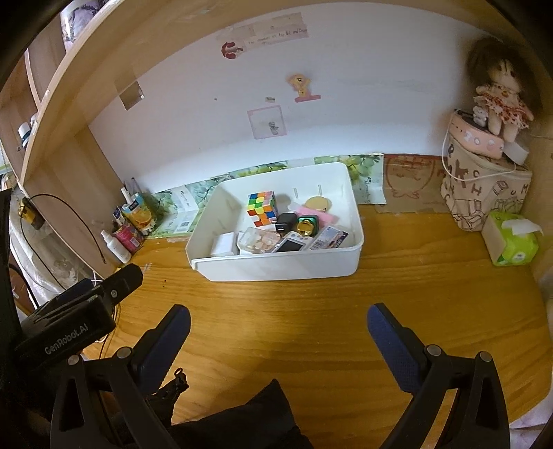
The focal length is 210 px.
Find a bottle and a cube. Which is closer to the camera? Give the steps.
Bottle: at (116, 247), depth ≈ 52.3 cm
Cube: at (262, 204), depth ≈ 44.7 cm
Depths: 44.7 < 52.3
Answer: cube
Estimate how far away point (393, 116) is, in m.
0.33
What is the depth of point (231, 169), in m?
0.50
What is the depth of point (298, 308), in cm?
33.8
